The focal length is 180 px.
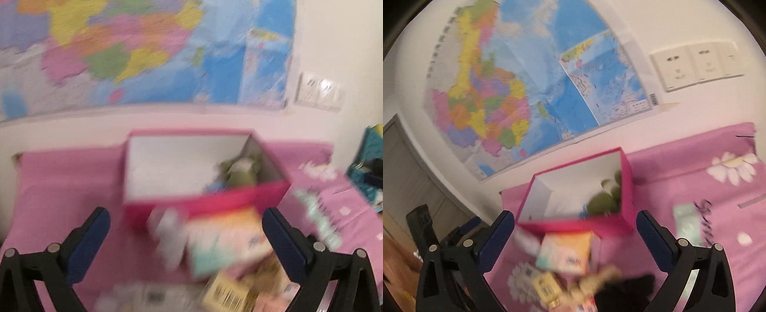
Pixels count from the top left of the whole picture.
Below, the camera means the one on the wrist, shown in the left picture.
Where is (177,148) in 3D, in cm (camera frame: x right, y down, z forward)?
(-3.1, -1.7, 39.3)

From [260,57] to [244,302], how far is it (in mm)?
458

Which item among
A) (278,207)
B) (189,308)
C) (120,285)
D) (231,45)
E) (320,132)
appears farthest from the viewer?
(320,132)

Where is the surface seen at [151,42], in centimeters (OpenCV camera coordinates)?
(-7.5, -21.8, 29.4)

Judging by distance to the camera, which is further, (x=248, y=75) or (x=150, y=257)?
(x=248, y=75)

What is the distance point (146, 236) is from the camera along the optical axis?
280 mm

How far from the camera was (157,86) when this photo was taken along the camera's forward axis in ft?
1.150

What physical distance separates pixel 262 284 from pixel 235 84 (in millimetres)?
384

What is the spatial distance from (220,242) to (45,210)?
352 millimetres

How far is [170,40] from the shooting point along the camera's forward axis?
29.9 cm

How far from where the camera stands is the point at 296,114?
1.476ft

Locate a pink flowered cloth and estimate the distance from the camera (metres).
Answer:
(55, 190), 0.326 metres

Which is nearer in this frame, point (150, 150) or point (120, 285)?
point (120, 285)

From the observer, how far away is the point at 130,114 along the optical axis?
37.1cm

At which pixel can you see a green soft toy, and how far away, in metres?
(240,170), 0.364 metres

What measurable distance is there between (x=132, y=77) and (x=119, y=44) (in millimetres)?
76

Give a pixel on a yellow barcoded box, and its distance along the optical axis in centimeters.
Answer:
[226, 297], 17.5 centimeters

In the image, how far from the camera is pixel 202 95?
1.241 feet

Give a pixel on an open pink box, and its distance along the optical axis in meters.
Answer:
(207, 201), 0.248 meters

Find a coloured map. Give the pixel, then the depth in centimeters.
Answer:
[134,40], 28.5 centimeters

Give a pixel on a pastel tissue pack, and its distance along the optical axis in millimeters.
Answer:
(222, 244), 223 millimeters

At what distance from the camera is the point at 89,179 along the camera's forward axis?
376 mm

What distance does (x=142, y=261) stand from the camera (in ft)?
0.784
